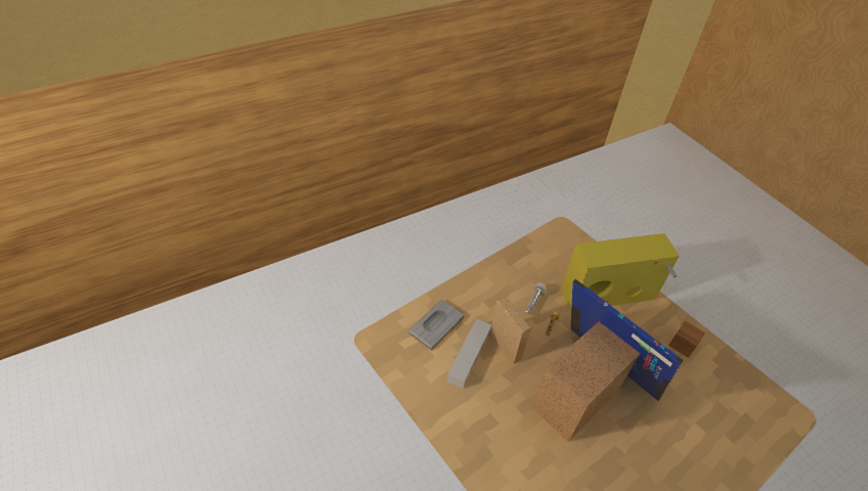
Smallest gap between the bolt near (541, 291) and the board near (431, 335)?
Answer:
8 cm
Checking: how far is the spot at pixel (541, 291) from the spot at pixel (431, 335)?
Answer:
17 cm
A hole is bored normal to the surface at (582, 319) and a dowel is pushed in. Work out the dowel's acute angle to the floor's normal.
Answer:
72°
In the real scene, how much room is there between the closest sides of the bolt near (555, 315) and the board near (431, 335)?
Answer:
11 cm
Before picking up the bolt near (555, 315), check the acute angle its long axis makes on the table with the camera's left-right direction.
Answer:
64°
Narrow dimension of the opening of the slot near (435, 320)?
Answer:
2 cm
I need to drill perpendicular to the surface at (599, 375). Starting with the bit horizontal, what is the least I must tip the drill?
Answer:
90°
